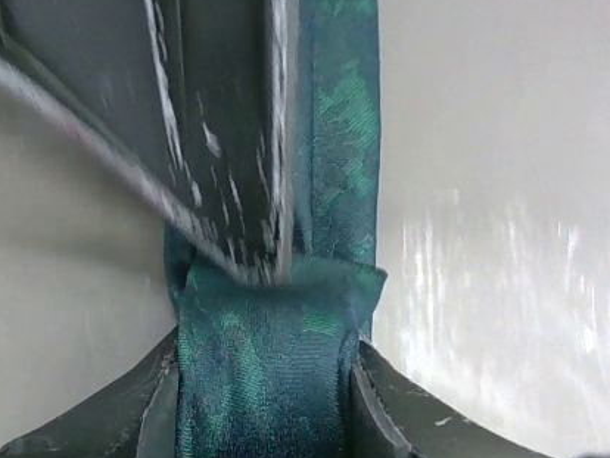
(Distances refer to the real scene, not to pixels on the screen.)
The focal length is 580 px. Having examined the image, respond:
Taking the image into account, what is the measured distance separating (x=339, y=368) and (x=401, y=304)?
5.2 cm

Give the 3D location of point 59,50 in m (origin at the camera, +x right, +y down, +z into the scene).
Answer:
(-0.044, -0.032, 0.103)

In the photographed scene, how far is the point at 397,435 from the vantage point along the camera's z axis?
0.079 metres

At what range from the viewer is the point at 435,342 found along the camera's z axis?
0.154m

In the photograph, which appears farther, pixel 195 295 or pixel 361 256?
pixel 361 256

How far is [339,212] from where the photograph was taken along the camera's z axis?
0.494 feet

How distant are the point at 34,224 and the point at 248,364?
3.31 inches

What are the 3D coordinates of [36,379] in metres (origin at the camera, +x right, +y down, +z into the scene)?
(-0.070, 0.039, 0.142)

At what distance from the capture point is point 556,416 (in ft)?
0.496

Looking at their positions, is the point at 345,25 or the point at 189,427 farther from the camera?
the point at 345,25

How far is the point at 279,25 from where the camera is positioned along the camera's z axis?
10.4cm

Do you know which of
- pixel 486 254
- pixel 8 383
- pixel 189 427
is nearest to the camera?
pixel 189 427

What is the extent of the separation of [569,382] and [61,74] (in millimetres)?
143

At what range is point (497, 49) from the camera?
0.597 ft

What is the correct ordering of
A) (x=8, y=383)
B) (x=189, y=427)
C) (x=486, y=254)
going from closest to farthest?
(x=189, y=427) → (x=8, y=383) → (x=486, y=254)

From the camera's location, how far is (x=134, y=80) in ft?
0.347

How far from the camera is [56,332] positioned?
146 mm

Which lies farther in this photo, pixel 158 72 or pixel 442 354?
pixel 442 354

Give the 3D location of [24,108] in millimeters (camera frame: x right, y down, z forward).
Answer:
(-82, -35, 164)

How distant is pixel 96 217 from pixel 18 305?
31 mm

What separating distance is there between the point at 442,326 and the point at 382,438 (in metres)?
0.080

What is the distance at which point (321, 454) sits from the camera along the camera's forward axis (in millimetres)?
105

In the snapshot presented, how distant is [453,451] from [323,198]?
0.088 m
